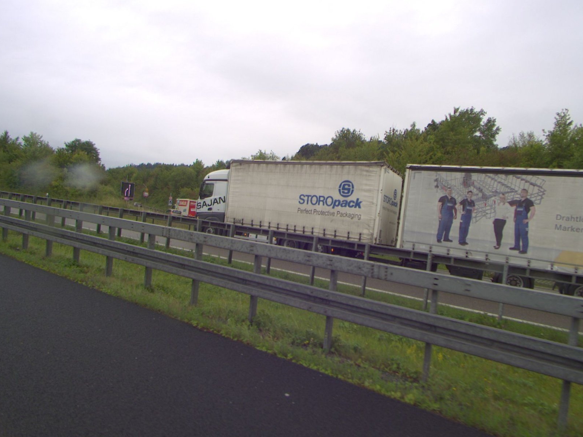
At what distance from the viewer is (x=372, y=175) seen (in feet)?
45.7

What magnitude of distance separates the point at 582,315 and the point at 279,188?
533 inches

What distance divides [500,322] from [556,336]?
0.85m

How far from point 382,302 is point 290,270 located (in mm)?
3620

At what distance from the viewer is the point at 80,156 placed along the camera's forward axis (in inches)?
2002

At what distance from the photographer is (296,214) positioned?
15634mm

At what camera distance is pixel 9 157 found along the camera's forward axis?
197 feet

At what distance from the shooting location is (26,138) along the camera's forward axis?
75906 mm

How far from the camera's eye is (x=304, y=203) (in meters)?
15.5

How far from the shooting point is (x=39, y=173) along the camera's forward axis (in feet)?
149

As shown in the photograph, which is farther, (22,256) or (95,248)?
(22,256)

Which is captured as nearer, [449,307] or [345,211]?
[449,307]

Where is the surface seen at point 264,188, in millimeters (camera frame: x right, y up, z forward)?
(-1241, 1345, 16669)

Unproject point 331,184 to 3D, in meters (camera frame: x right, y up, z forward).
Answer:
(1.66, 1.37, 14.84)

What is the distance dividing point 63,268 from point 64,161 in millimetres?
52189

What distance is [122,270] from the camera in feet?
31.4

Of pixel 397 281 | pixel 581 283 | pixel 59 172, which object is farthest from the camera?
pixel 59 172

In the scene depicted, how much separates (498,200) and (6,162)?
239 ft

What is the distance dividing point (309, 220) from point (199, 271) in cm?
976

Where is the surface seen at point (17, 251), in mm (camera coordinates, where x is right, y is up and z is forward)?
(-7236, -845, 9691)

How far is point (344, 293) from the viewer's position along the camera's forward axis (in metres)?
7.92

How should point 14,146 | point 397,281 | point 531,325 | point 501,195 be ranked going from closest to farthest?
point 397,281
point 531,325
point 501,195
point 14,146

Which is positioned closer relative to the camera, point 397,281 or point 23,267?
point 397,281
